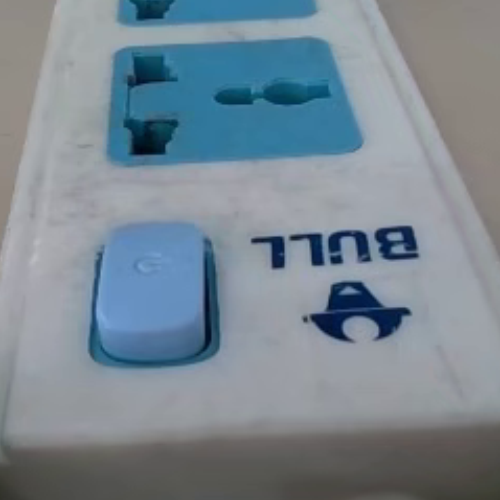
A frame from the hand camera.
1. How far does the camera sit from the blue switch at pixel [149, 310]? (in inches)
3.1 in
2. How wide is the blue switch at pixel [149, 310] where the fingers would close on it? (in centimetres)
1.1 cm
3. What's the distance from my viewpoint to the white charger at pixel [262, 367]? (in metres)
0.077 m
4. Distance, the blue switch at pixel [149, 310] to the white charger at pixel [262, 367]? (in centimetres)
1.2 cm
